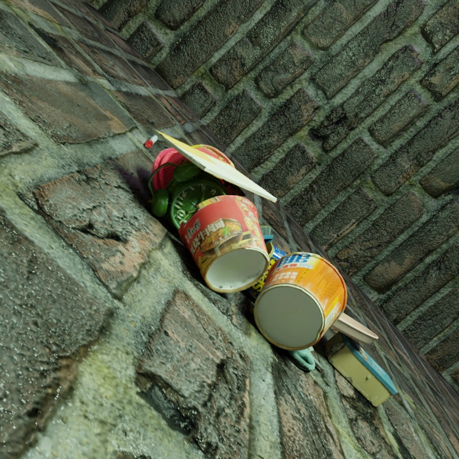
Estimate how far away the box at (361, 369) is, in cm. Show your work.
Endpoints: (330, 338), (388, 398)
True size ≈ 18.1 cm
Size in pixels = √((388 - 330)² + (398 - 338)²) = 83 px
Focal length ≈ 580 px
Distance = focal length × true size / size in pixels = 580 × 18.1 / 83 = 126.5 cm
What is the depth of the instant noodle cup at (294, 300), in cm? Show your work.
Endpoints: (329, 262), (267, 339)
True size ≈ 16.8 cm
Size in pixels = √((329 - 267)² + (339 - 262)²) = 99 px
Distance = focal length × true size / size in pixels = 580 × 16.8 / 99 = 98.4 cm
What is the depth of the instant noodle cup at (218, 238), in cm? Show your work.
Endpoints: (203, 201), (251, 286)
True size ≈ 16.0 cm
Size in pixels = √((251 - 203)² + (286 - 201)²) = 98 px
Distance = focal length × true size / size in pixels = 580 × 16.0 / 98 = 94.7 cm
